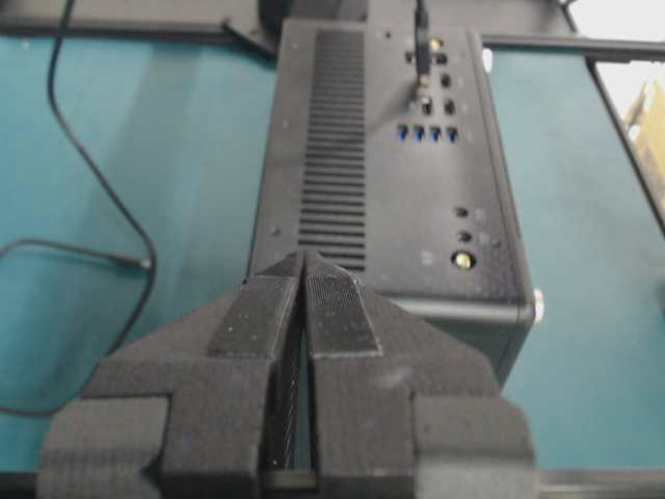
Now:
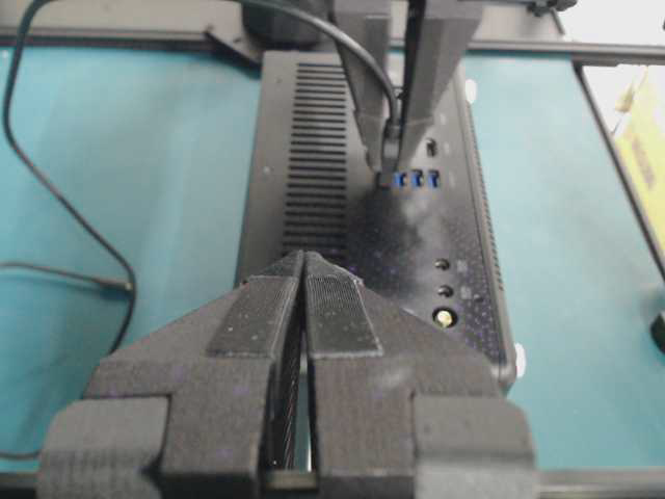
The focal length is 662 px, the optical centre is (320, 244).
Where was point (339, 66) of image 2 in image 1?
[357, 33]
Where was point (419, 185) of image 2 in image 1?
[437, 141]
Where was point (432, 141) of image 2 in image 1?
[450, 101]
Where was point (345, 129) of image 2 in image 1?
[363, 90]
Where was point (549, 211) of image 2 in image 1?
[564, 198]
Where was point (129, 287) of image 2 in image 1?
[146, 263]
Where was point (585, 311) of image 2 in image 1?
[601, 293]
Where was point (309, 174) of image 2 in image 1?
[327, 129]
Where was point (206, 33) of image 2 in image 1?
[223, 26]
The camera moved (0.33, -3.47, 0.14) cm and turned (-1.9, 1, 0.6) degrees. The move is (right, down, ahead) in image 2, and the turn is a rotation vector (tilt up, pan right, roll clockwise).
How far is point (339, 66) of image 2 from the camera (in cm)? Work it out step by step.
Same point in image 1: (357, 33)
Lens distortion: small
With the camera's turn undone = (357, 33) rotated by (1.9, -1, -0.6) degrees = (343, 8)
Disparity in y = 8 - 66 = -58 px
Pixels from centre = 8 - 244 = -236 px
Depth = (focal length · move down - pixels from centre · move ahead) / disparity = (662 · (-3.47) - (-236) · 0.14) / (-58) = (-2297.14 - (-33.04)) / (-58) = -2264.1 / (-58) = 39.0 cm
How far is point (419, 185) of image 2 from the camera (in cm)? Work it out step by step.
Same point in image 1: (437, 141)
Lens distortion: small
With the camera's turn undone = (437, 141) rotated by (1.9, -1, -0.6) degrees = (425, 118)
Disparity in y = 118 - 185 = -67 px
Pixels from centre = 118 - 244 = -126 px
Depth = (focal length · move down - pixels from centre · move ahead) / disparity = (662 · (-3.47) - (-126) · 0.14) / (-67) = (-2297.14 - (-17.64)) / (-67) = -2279.5 / (-67) = 34.0 cm
